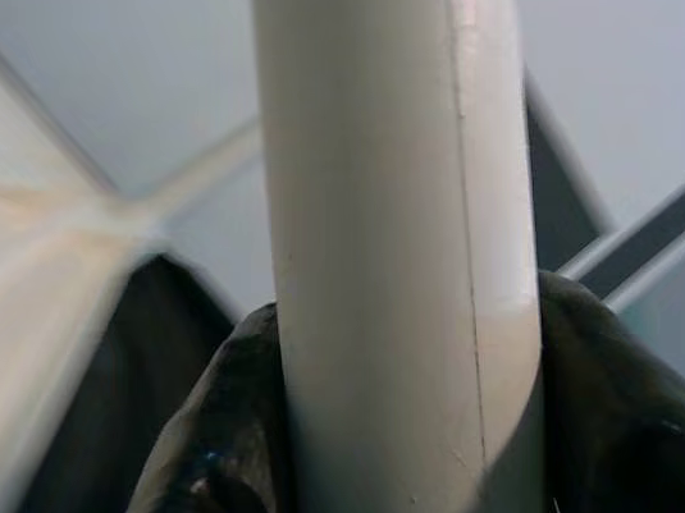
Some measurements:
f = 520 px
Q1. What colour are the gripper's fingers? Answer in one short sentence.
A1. The gripper's fingers are black.

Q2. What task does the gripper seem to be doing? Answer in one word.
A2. Grasping

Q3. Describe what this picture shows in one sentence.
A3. A close-up shows a smooth, off-white, pole-like object with a thin line running along it, between two dark gripper fingers, with a blurry background of pale and dark shapes.

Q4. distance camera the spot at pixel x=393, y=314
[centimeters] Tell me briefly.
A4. 6.1 cm, roughly.

